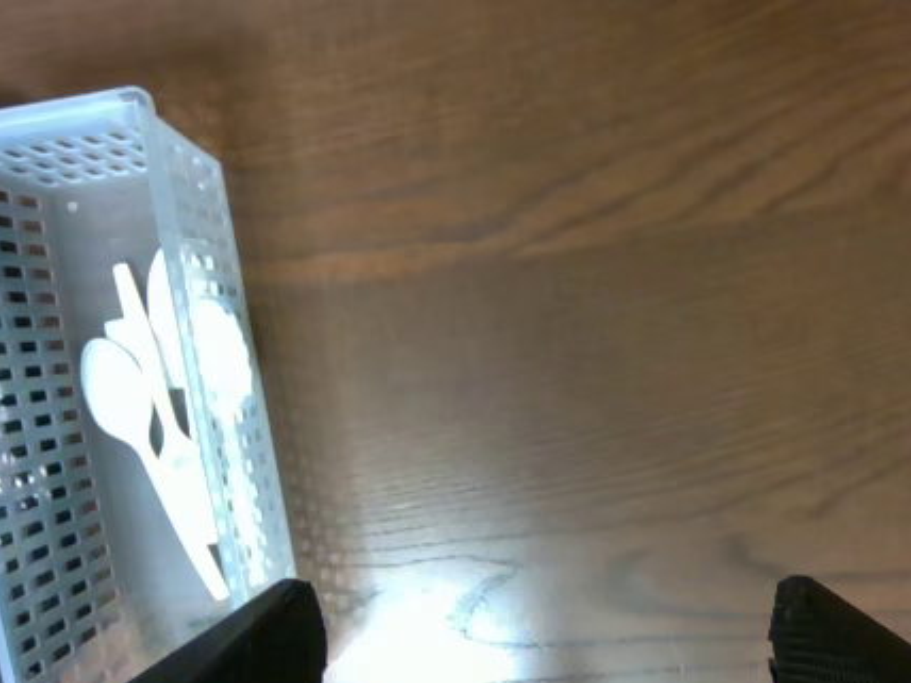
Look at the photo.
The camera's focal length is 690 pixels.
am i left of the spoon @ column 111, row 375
Nope
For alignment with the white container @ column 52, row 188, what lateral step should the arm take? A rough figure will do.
Left: 27 centimeters
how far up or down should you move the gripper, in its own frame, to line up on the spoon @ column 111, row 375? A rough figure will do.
Down: 9 centimeters
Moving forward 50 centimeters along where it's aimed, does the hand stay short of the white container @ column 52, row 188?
Nope
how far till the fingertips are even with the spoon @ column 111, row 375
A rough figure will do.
29 centimeters
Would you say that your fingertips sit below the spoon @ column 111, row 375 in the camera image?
Yep
